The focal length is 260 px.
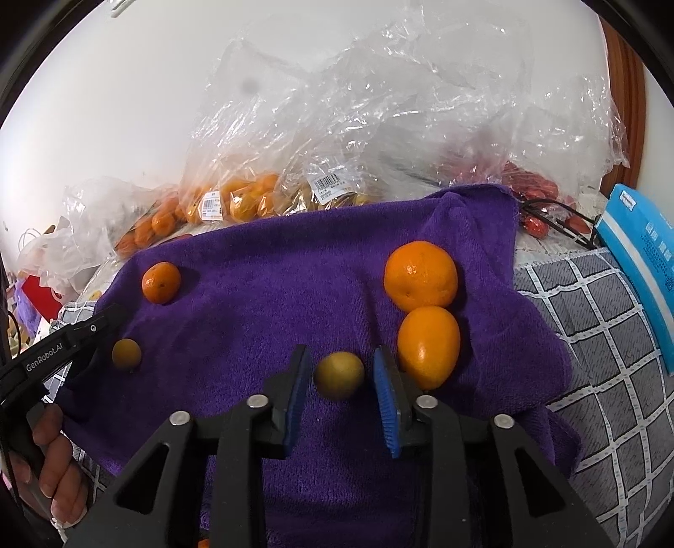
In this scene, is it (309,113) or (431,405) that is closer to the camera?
(431,405)

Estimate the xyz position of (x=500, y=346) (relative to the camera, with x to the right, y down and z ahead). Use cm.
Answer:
(7.0, 2.6, 9.7)

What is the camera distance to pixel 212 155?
10.66 inches

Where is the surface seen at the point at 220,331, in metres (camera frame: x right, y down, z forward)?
(-0.087, 0.031, 0.169)

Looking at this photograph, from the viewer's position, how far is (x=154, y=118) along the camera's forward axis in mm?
276

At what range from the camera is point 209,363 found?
152 millimetres

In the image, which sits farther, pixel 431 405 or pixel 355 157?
pixel 355 157

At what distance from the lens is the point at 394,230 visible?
18.8 centimetres

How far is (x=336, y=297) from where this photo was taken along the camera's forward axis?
0.170 metres

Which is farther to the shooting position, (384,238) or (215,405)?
(384,238)

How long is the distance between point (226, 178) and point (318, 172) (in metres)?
0.132

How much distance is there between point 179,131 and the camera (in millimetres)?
298

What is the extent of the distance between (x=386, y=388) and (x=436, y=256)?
2.96 inches

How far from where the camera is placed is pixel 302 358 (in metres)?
0.102

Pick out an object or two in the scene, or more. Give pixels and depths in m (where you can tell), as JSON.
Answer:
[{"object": "yellow-green fruit", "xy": [338, 374], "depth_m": 0.112}, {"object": "oval orange fruit", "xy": [429, 346], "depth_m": 0.109}, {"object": "round orange", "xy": [420, 275], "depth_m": 0.128}, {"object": "blue packet", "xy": [640, 261]}]

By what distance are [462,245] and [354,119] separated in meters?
0.148

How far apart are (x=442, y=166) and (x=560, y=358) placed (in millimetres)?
184

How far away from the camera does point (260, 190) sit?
0.271 m
